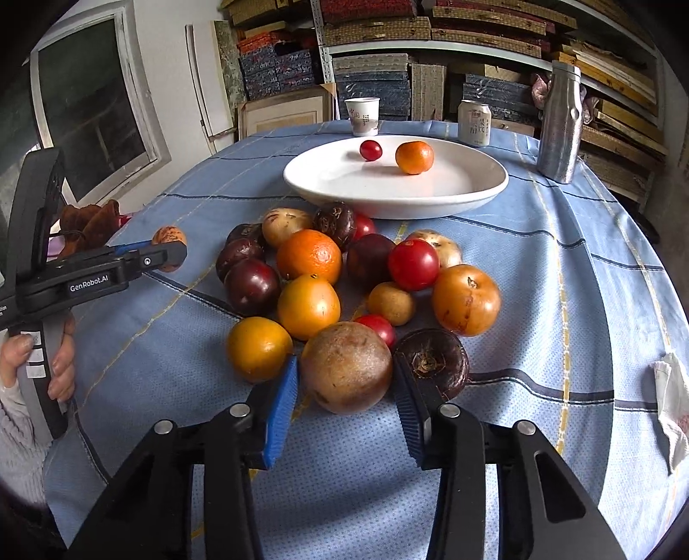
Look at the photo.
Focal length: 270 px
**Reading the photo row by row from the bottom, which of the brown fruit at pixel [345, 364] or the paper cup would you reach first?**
the brown fruit

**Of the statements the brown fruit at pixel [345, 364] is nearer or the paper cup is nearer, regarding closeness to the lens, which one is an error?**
the paper cup is nearer

